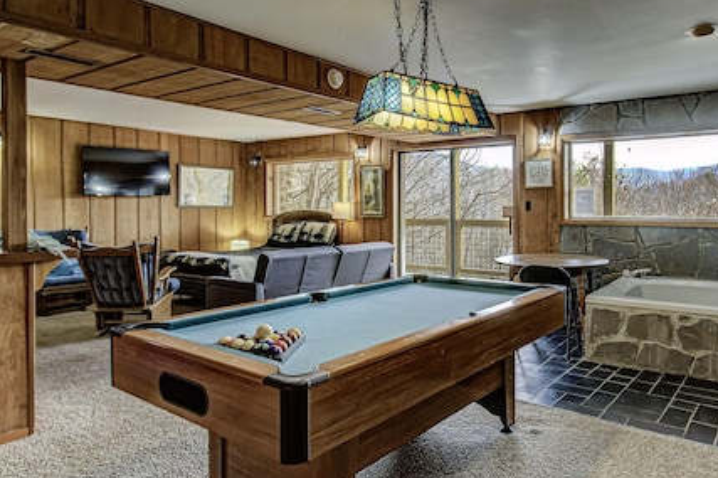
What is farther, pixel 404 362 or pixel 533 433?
pixel 533 433

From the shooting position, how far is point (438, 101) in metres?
2.78

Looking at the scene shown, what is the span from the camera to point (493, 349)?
7.31 ft

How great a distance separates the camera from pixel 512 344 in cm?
236

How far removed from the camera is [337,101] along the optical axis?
481cm

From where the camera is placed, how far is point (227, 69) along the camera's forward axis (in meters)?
3.90

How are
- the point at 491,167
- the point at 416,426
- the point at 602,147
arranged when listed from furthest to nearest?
the point at 491,167, the point at 602,147, the point at 416,426

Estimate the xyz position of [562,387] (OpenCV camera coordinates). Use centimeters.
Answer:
(143, 104, 361)

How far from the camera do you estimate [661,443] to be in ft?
8.70

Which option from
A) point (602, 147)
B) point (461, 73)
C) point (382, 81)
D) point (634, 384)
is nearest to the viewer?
point (382, 81)

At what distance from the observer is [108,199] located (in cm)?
863

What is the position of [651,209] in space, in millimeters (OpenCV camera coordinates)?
(3205, -326, 5591)

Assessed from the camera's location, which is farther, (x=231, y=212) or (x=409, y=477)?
(x=231, y=212)

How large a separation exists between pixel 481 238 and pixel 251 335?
5.63 m

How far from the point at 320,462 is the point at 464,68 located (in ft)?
12.4

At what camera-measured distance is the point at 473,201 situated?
7.43 m

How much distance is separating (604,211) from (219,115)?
4916mm

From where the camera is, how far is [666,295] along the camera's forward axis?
16.4ft

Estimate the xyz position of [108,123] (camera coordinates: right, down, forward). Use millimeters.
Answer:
(-3559, -1645, 8464)

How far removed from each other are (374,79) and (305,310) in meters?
1.19

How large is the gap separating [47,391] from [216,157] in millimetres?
6497

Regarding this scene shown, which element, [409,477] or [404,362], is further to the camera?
[409,477]

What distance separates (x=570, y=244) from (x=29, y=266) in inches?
203
